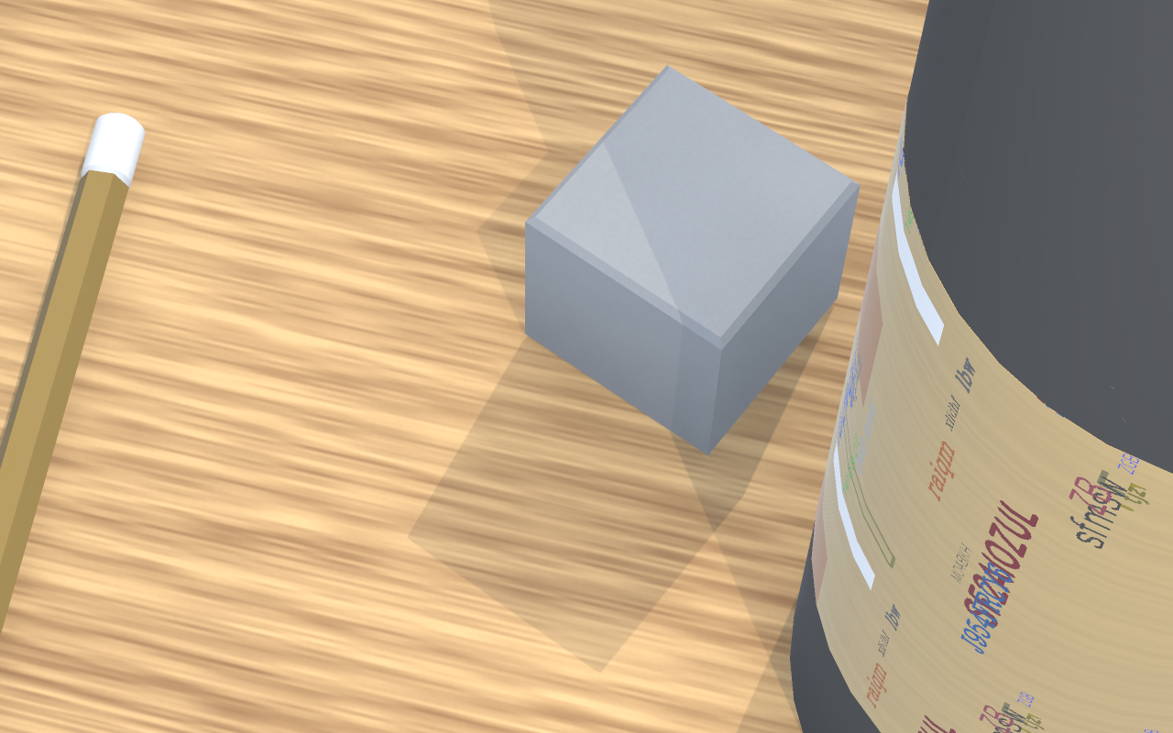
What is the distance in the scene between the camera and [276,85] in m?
0.510

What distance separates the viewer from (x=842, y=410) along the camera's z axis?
0.382 meters

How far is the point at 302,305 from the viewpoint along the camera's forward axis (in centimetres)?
48.7

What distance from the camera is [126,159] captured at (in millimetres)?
492

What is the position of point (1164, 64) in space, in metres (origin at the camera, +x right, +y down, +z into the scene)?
(0.053, -0.028, 0.247)

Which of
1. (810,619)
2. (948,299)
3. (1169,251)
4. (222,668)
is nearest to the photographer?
(1169,251)

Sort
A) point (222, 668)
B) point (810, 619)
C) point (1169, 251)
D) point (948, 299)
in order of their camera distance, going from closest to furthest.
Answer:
point (1169, 251), point (948, 299), point (810, 619), point (222, 668)

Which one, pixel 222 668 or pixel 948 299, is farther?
pixel 222 668

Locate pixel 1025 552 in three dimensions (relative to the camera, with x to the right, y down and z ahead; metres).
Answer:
(0.054, 0.023, 0.332)

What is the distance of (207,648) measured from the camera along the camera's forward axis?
0.454 m

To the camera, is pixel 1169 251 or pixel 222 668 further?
pixel 222 668

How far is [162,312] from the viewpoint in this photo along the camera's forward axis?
48.5 cm

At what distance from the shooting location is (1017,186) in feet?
0.922

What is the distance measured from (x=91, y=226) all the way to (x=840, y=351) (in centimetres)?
13.6

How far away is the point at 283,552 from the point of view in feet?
1.520

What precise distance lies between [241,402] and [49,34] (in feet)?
0.293

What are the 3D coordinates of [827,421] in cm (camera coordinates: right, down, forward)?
(4.3, 1.0, 47.8)

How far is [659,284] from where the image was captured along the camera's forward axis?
44.4 cm

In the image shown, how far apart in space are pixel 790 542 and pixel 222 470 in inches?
3.92

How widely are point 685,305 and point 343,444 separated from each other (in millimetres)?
71

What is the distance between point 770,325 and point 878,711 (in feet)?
0.265

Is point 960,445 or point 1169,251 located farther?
point 960,445

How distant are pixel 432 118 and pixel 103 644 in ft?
0.391
